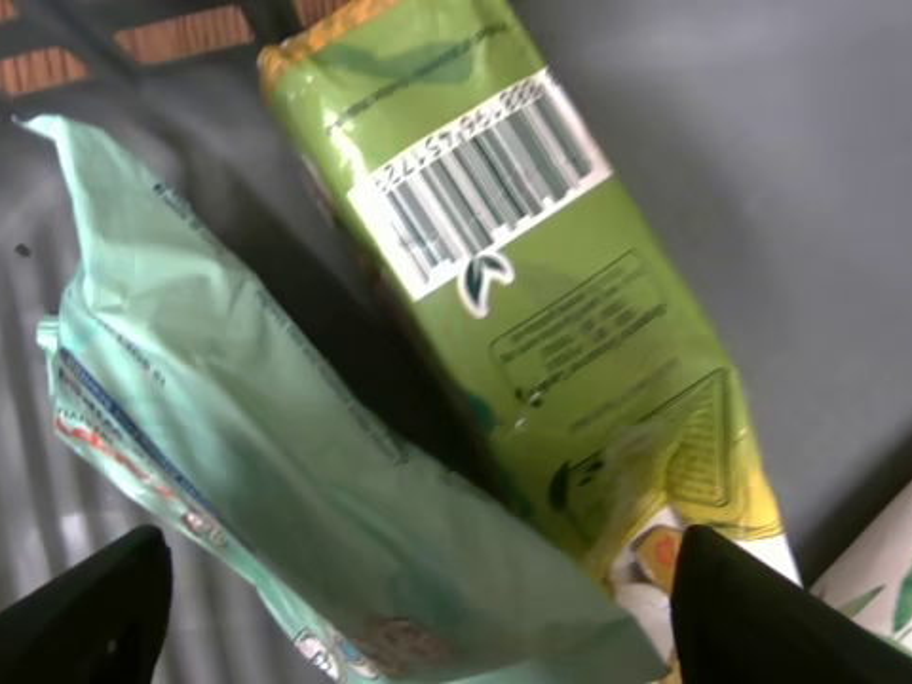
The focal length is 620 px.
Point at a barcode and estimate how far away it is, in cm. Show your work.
Location: (466, 190)
Opposite edges: (379, 245), (579, 120)
Span in the image = √((579 - 379)² + (245 - 120)²) = 236 px
Actual span ≈ 3.5 cm
Depth = focal length × actual span / span in the image = 620 × 3.5 / 236 = 9.2 cm
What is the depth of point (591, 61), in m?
0.140
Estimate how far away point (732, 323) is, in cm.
14.4
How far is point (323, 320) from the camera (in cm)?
14.8
